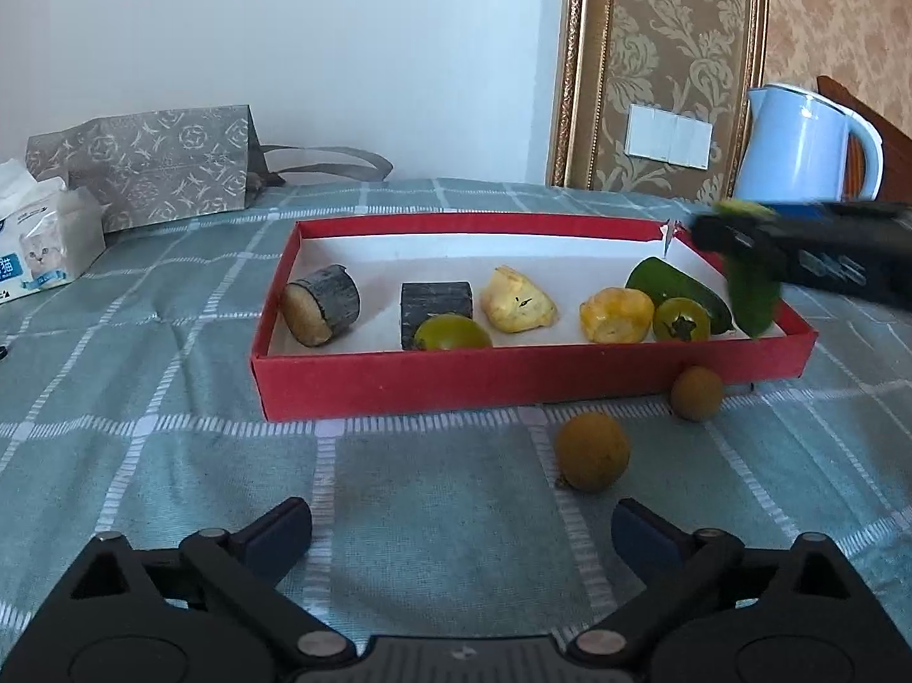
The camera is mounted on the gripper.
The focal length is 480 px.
check: width of the small brown round fruit @ (593, 447) < 4 cm? (Y/N) Y.
Range to the grey patterned paper bag @ (161, 166) in centimetres? 38.8
Please compute the straight-line distance between the small brown round fruit @ (593, 447) and the grey patterned paper bag @ (161, 166). Measure in centimetres. 49.9
